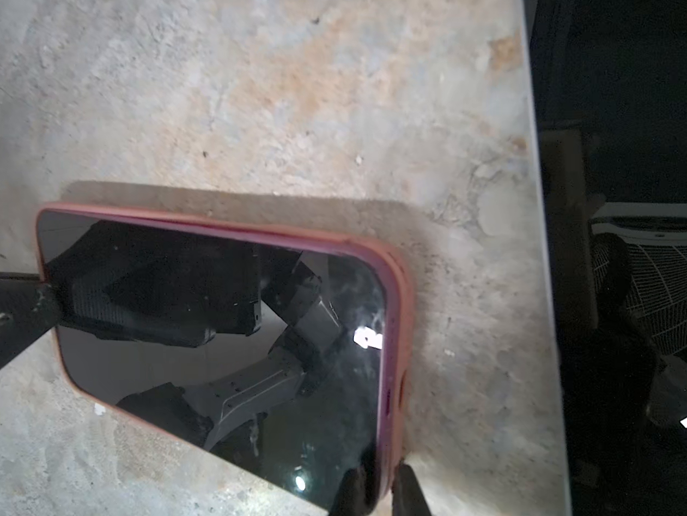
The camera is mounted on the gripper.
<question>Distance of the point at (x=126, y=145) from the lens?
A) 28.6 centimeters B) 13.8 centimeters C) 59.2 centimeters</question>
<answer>B) 13.8 centimeters</answer>
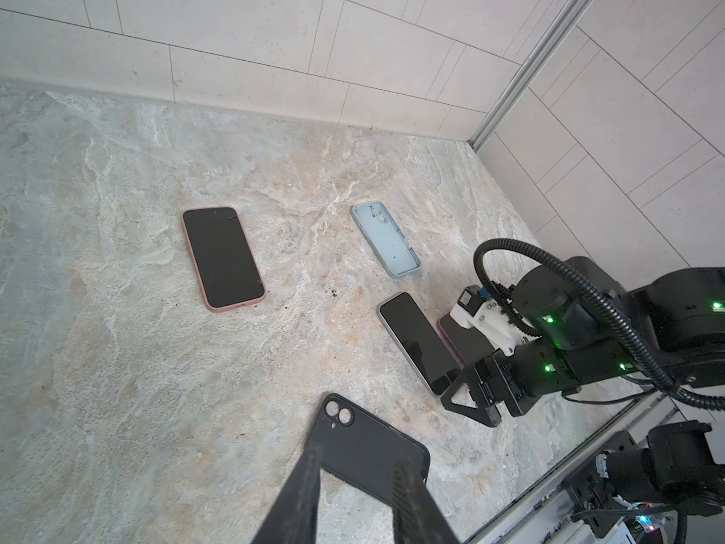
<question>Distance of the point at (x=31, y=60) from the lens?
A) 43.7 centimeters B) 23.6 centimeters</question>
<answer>A) 43.7 centimeters</answer>
